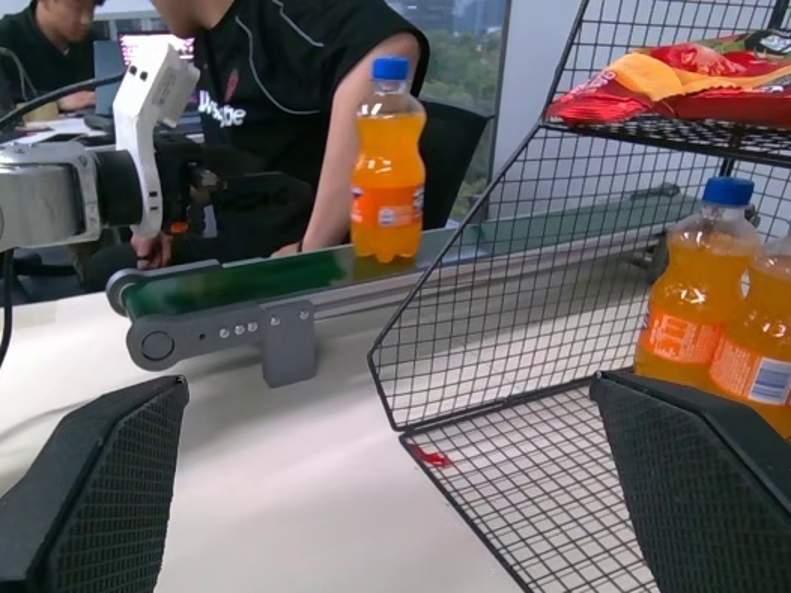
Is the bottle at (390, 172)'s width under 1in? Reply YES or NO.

NO

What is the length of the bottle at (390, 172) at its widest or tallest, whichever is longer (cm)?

16.3cm end to end.

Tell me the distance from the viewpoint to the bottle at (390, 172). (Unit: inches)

It's 19.4in away.

